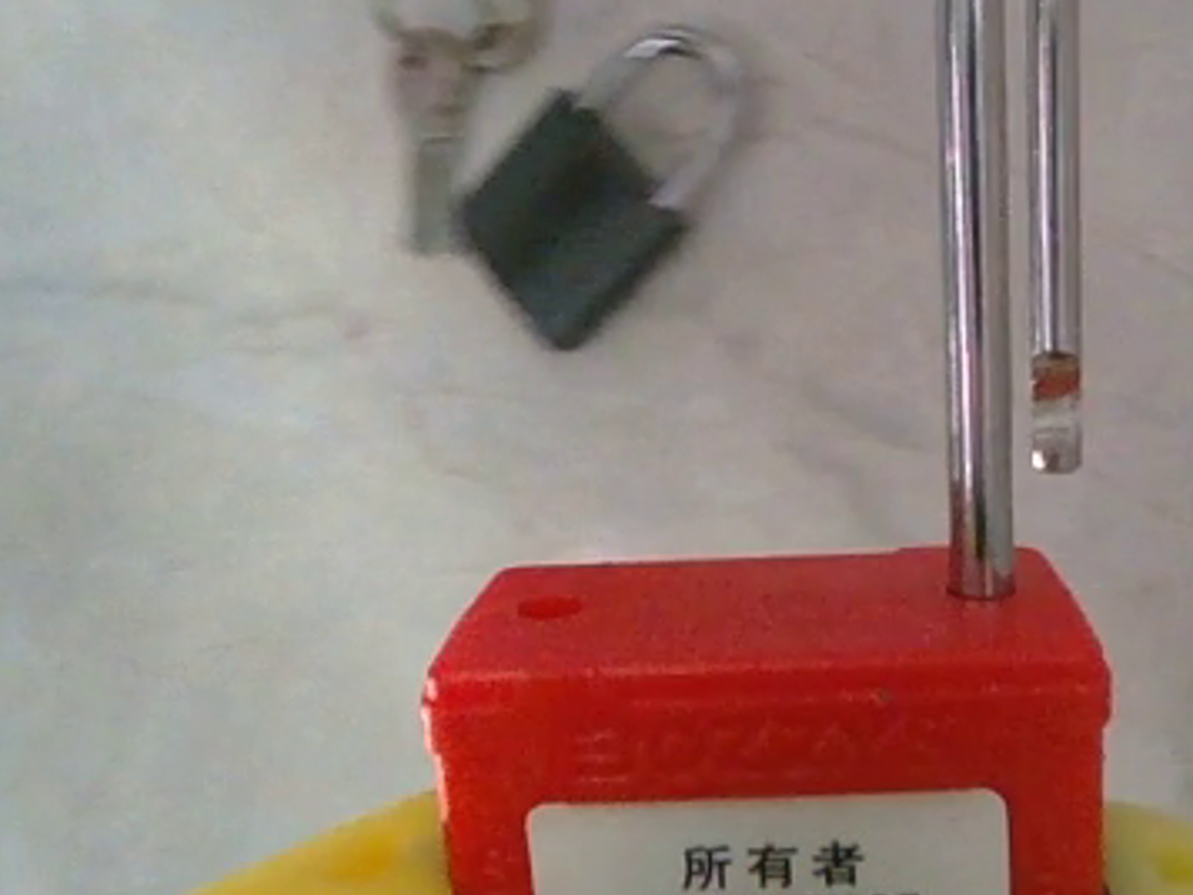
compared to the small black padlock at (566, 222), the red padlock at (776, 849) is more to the right in this shot.
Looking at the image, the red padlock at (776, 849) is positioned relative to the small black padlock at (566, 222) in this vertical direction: down.
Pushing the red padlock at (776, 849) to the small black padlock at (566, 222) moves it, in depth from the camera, farther
